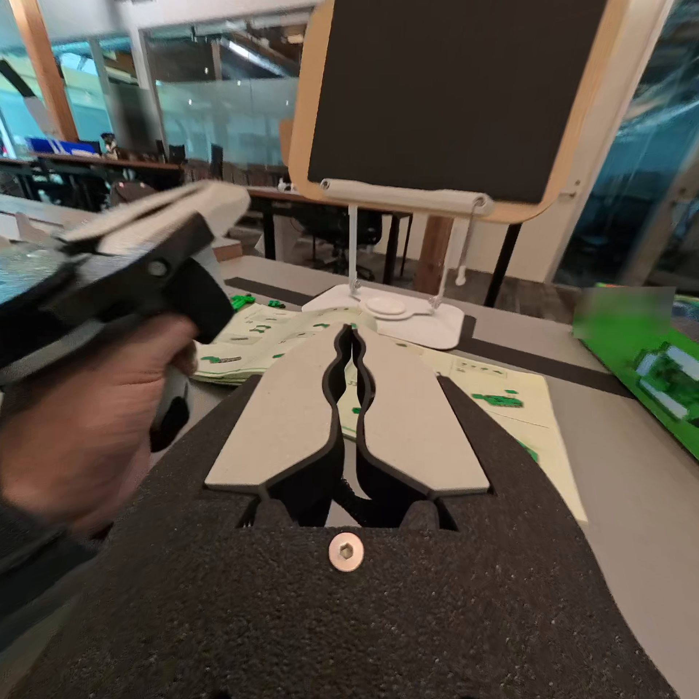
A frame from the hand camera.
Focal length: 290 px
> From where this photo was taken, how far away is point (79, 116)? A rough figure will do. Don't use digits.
Four hundred forty-seven centimetres.
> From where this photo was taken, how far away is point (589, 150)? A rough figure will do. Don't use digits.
Two hundred seventy-one centimetres.
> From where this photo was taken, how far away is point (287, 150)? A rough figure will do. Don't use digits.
One hundred seventy-nine centimetres.
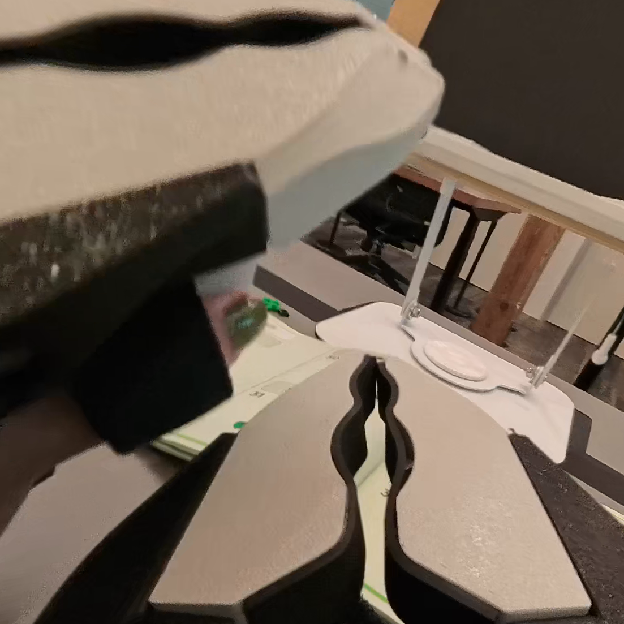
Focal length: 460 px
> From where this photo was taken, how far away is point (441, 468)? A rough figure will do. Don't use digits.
Eight centimetres.
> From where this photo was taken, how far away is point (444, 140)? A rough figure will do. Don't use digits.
Thirty-four centimetres.
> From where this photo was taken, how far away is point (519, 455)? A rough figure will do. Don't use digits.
Eight centimetres.
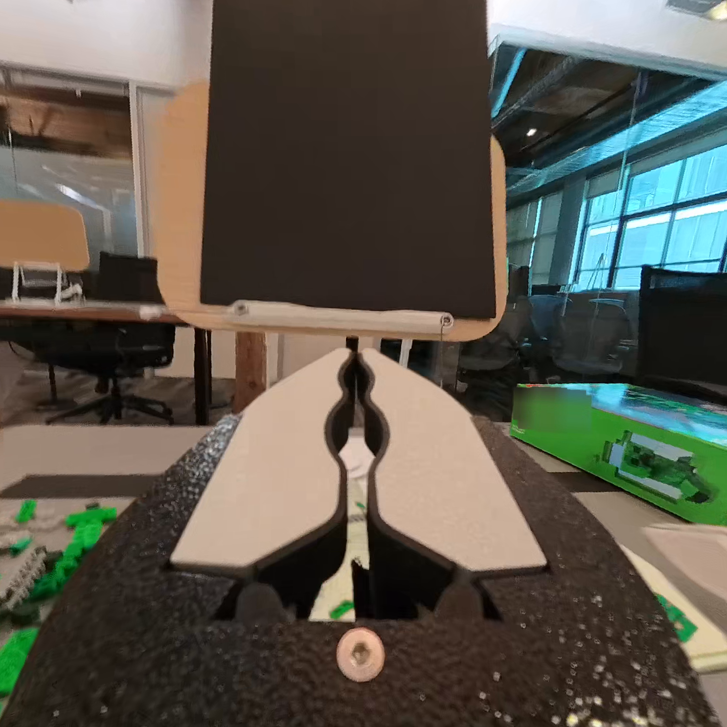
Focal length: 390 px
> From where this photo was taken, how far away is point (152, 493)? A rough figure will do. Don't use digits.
Seven centimetres.
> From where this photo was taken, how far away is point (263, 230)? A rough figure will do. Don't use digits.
Thirty-seven centimetres.
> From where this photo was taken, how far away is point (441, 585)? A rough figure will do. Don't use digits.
Seven centimetres.
